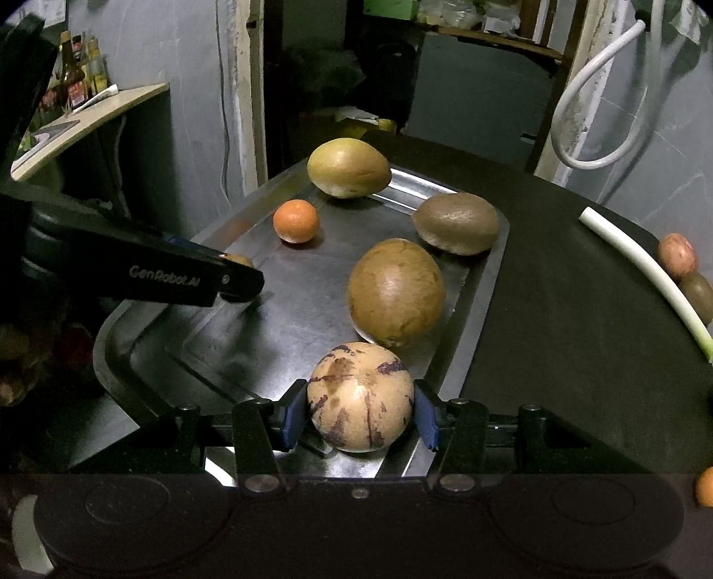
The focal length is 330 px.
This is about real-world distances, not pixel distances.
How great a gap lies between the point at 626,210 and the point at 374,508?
701 mm

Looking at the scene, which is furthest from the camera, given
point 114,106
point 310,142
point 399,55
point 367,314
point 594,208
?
point 310,142

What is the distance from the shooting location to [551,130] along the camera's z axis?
17.39 inches

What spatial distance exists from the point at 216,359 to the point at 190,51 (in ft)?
2.702

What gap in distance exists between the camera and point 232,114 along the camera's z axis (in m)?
0.692

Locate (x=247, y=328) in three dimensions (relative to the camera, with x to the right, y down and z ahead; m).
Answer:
(-0.071, 0.014, 0.202)

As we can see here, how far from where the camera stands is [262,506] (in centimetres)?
4.8

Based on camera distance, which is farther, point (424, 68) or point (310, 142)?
point (310, 142)

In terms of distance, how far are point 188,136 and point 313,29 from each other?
111.4 centimetres

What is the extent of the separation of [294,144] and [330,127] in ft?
0.746

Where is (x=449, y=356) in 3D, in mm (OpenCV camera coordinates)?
(52, 30, 190)

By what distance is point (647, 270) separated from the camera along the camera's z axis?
275 mm

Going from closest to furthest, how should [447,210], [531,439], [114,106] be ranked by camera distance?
1. [531,439]
2. [447,210]
3. [114,106]

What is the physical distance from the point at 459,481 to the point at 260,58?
0.877m

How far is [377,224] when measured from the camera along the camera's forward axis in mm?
280

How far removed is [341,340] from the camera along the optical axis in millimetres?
204

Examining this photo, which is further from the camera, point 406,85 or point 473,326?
point 406,85

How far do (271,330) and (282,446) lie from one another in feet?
0.357

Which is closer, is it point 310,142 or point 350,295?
point 350,295

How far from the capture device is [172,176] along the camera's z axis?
0.864 meters

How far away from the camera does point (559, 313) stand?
0.777 ft

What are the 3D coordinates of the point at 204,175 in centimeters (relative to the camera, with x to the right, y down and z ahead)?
(-45.7, -38.2, 84.6)

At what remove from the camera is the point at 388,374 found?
132 millimetres
